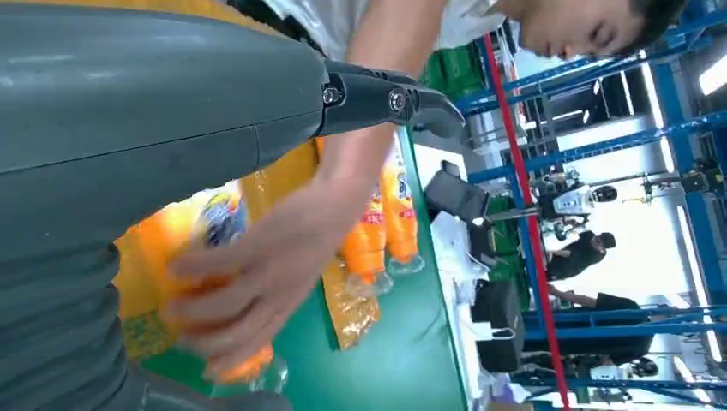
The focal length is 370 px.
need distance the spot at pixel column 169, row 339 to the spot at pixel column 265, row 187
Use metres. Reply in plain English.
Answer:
In the real scene, the spot at pixel column 169, row 339 and the spot at pixel column 265, row 187 are separated by 0.178 meters, point to point.
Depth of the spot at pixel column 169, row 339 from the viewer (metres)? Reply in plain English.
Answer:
In this image, the depth of the spot at pixel column 169, row 339 is roughly 0.280 meters.
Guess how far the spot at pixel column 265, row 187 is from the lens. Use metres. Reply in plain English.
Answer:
Along the camera's viewing axis, the spot at pixel column 265, row 187 is 0.403 meters out.
